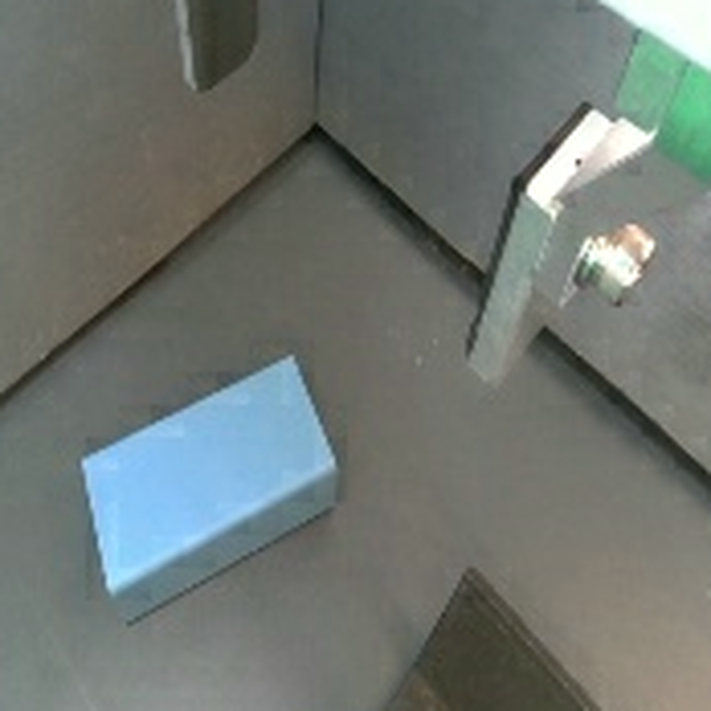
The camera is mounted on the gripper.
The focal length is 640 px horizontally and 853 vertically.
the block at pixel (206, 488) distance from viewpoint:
11 inches
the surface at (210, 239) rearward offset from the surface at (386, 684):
4 inches
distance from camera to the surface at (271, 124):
15 inches
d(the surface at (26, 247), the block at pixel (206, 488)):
5 inches
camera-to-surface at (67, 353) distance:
13 inches
